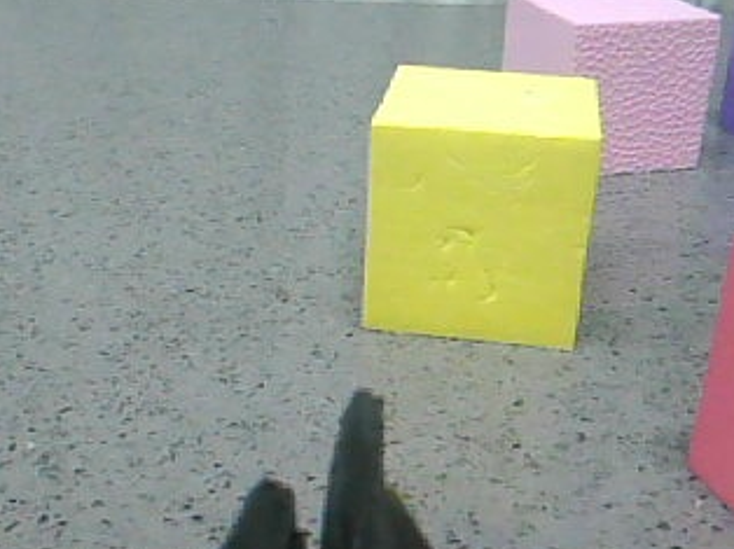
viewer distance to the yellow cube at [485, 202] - 30.5 centimetres
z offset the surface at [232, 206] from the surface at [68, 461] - 14.8 centimetres
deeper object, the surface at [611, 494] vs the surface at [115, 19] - The surface at [115, 19]
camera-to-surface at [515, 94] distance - 33.0 centimetres
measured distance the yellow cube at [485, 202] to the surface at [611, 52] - 15.2 centimetres
